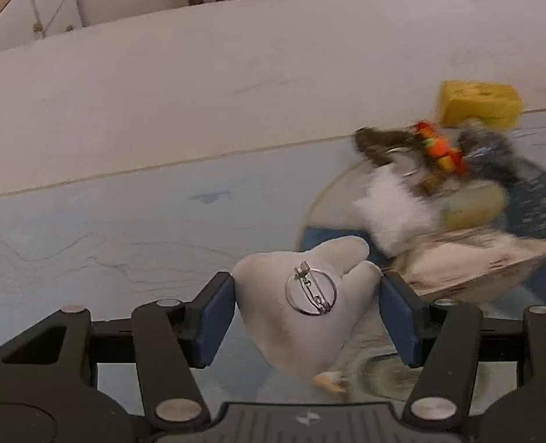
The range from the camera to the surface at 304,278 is 139 millimetres.
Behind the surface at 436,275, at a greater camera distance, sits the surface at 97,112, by 186 millimetres.
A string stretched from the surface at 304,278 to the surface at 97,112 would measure 335 millimetres.
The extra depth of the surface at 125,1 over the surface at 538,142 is 749 millimetres.
